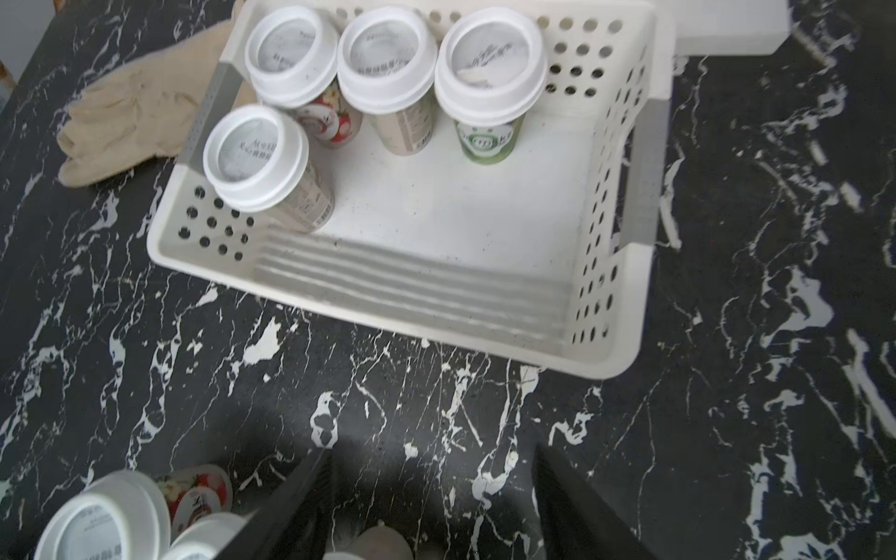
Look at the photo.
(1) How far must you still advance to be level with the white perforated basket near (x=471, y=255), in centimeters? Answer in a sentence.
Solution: The white perforated basket lies ahead of the gripper tips, along the gripper axis, by 17 centimeters.
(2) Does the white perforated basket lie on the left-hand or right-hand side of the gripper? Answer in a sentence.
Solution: In the photo, the white perforated basket is found to the right of the gripper.
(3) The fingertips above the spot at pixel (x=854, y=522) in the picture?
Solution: Yes.
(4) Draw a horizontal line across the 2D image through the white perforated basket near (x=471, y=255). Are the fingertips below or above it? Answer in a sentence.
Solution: In the 2D image, the fingertips are below the white perforated basket near (x=471, y=255).
